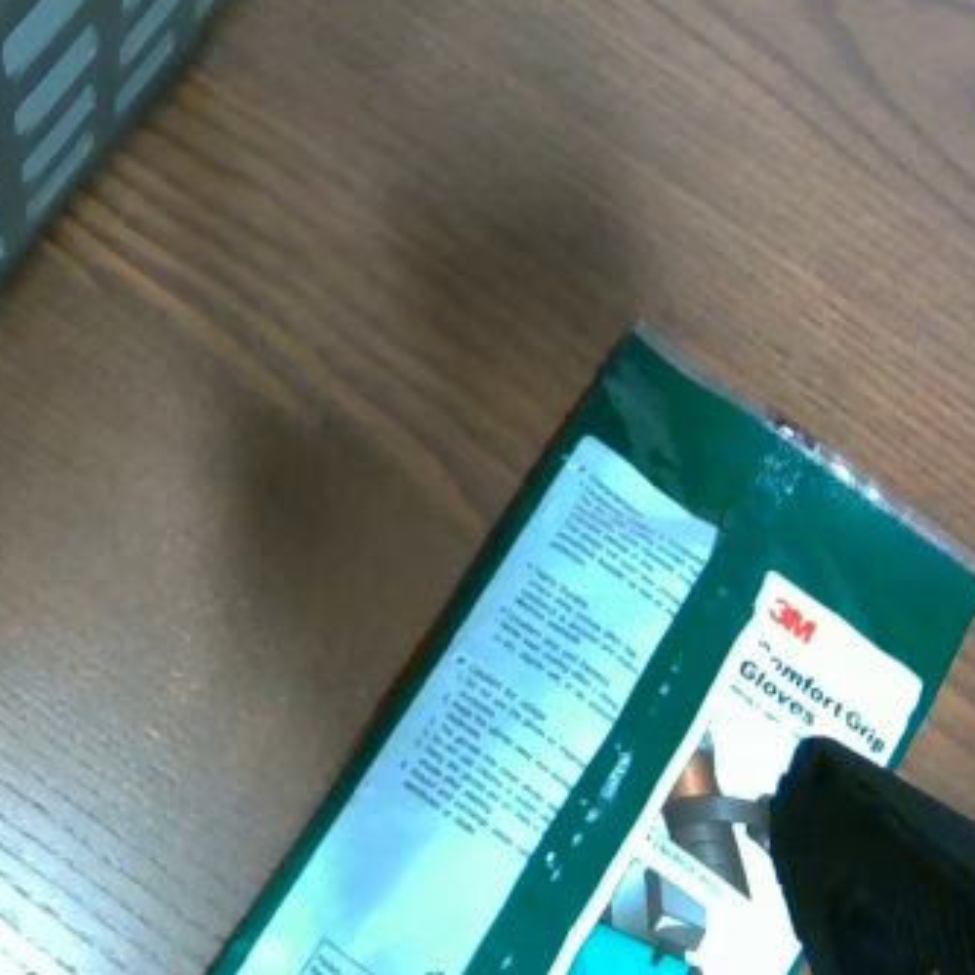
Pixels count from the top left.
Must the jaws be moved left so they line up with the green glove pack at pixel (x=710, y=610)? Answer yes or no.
no

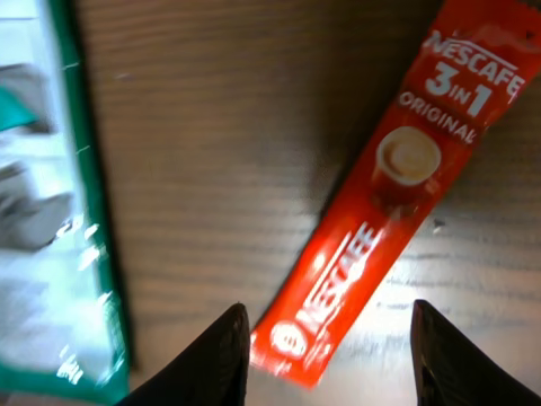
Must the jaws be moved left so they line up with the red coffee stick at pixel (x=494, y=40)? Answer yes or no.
no

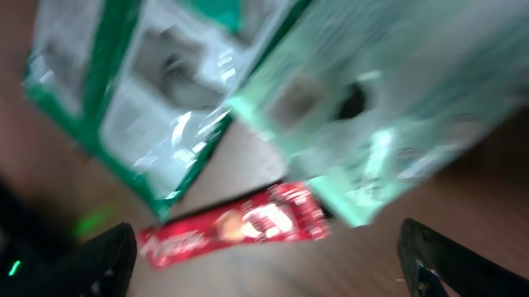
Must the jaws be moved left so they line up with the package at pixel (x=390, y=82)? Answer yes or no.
no

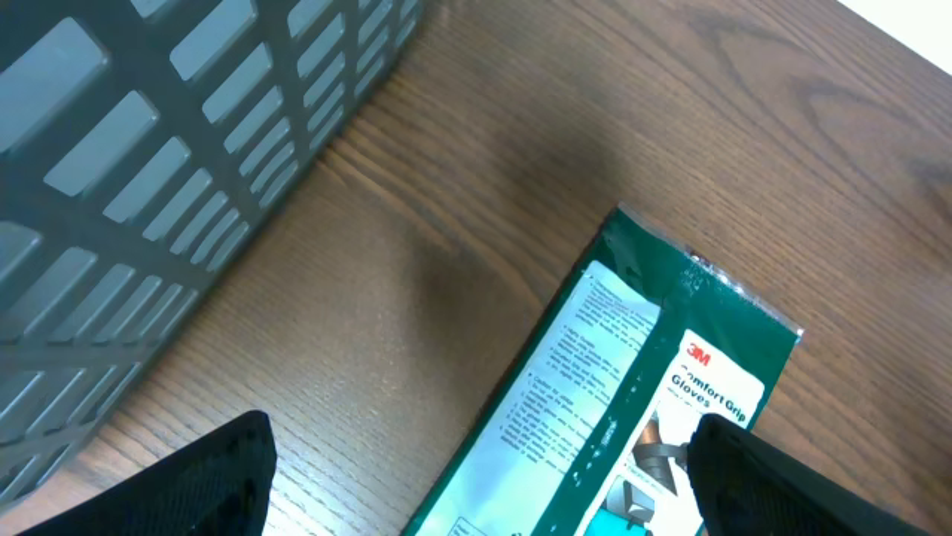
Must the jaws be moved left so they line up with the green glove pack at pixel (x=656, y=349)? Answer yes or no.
no

